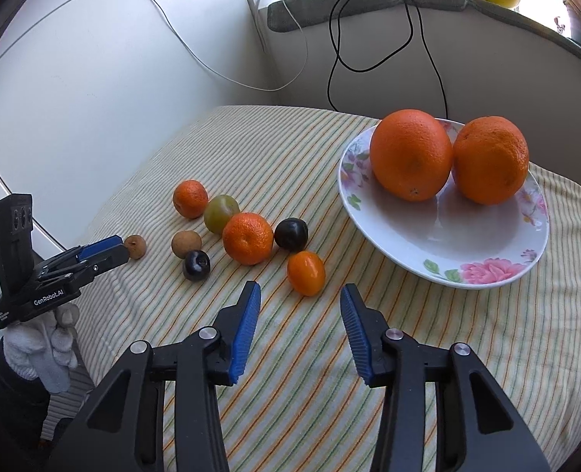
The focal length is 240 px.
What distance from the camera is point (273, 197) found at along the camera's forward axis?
8.62 inches

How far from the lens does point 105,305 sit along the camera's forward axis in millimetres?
187

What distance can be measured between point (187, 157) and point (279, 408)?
13.38 inches

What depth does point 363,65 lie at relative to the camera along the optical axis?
1.191 feet

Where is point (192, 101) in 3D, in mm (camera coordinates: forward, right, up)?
(397, -203, 273)

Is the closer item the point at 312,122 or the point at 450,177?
the point at 450,177

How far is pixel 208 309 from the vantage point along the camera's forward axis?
0.529ft

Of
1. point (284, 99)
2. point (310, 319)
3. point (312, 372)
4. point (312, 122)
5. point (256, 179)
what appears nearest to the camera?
point (312, 372)

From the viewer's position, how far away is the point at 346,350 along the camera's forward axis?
0.12m

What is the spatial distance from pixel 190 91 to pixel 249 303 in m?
0.47

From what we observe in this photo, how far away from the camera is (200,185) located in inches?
8.80

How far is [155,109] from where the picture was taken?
34.4cm

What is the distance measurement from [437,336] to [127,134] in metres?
0.50

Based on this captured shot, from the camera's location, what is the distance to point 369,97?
41.8 cm

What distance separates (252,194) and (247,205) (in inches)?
0.53

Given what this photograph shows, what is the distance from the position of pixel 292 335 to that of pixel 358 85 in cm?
48.5

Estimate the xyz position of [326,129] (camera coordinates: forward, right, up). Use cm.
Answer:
(26.7, 4.4, 13.1)

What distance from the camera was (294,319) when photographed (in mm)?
143

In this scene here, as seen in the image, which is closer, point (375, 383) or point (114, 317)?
point (375, 383)

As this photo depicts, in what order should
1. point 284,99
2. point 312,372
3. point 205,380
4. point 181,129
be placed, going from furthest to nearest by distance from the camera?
point 284,99, point 181,129, point 312,372, point 205,380

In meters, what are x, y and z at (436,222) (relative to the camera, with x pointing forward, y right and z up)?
(0.151, 0.107, 0.009)

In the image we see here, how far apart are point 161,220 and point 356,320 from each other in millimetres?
241
